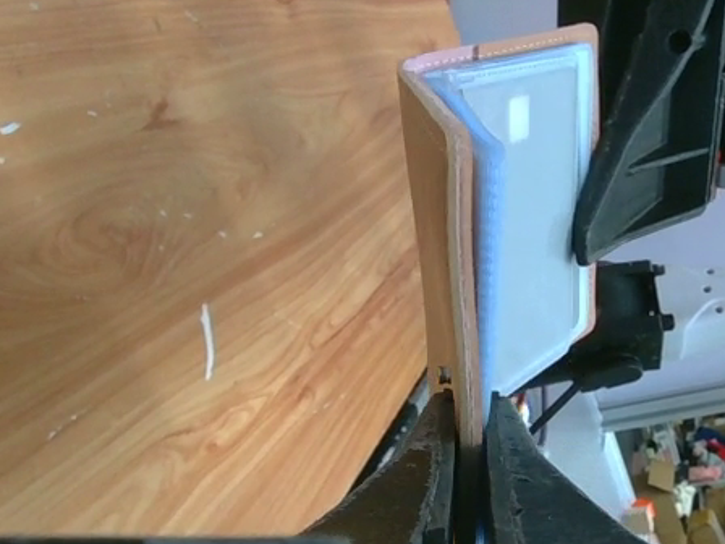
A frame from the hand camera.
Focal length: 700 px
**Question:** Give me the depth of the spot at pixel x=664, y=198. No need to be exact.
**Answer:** The distance from the camera to the spot at pixel x=664, y=198 is 10 in.

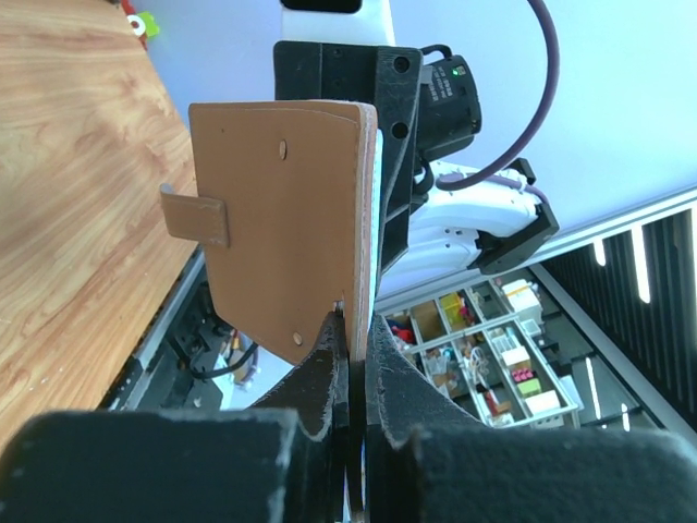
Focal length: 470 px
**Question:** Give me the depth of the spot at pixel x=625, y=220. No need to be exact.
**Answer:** The distance from the camera to the spot at pixel x=625, y=220 is 33 in.

